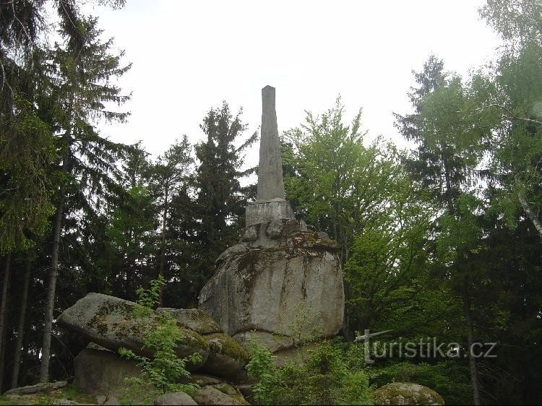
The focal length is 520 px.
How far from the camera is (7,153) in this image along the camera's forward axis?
33.1ft

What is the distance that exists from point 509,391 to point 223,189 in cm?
1554

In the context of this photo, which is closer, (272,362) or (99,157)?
(272,362)

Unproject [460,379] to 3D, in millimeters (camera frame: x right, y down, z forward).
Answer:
(5237, 4877, 14281)

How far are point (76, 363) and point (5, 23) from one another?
7235 millimetres

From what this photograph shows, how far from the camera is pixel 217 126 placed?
85.7ft

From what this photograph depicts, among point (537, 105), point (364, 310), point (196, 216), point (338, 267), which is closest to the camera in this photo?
point (338, 267)

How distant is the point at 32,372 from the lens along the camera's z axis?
20.6m

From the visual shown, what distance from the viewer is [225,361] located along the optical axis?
8.77 metres

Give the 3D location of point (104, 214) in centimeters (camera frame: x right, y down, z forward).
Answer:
(-600, 40, 1864)

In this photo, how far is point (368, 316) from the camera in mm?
16281

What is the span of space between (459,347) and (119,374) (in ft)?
37.2

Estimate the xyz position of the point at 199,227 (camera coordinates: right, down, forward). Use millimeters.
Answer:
(-3273, 1102, 23547)

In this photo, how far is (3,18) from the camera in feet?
35.7

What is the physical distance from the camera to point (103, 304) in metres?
8.69

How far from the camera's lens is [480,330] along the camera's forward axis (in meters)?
15.0

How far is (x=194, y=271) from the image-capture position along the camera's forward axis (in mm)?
21375

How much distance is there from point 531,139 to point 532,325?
4767 mm

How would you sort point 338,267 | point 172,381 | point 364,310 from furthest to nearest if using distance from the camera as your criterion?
1. point 364,310
2. point 338,267
3. point 172,381

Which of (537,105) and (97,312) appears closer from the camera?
(97,312)

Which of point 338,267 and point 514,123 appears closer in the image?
point 338,267

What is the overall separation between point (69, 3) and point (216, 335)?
26.7 ft

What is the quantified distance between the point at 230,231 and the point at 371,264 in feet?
26.2
